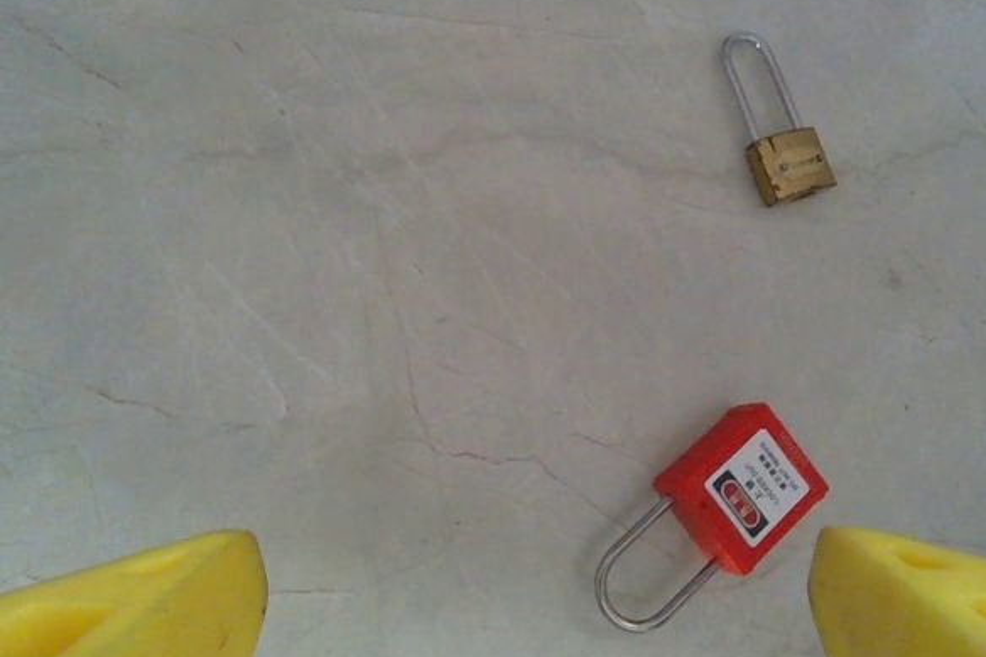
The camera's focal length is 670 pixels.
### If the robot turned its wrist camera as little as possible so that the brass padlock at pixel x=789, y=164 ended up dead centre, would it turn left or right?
Right

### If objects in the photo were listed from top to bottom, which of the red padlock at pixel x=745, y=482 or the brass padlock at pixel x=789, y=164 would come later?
The red padlock

